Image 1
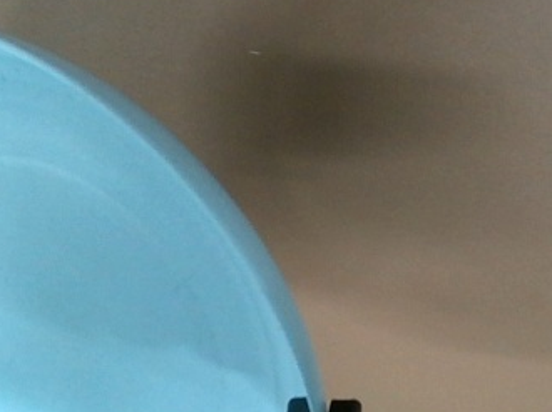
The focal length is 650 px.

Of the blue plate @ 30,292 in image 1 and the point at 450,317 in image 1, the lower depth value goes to the blue plate @ 30,292 in image 1.
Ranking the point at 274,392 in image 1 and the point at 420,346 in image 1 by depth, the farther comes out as the point at 420,346 in image 1.
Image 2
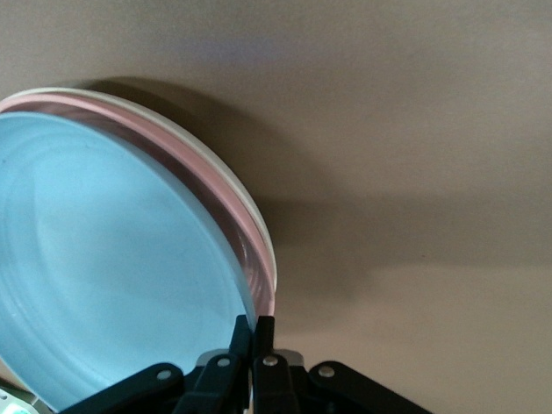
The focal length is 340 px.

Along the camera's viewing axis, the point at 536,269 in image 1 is 296 mm out.
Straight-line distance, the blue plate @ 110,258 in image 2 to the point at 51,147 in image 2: 70 mm.
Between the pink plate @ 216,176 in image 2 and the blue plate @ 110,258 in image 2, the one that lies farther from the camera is the blue plate.
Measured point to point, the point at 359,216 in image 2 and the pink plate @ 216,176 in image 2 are 82 mm apart.
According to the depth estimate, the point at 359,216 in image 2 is 185 mm from the camera.
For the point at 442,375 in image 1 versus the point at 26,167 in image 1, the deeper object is the point at 442,375 in image 1.
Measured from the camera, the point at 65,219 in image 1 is 190 mm away.
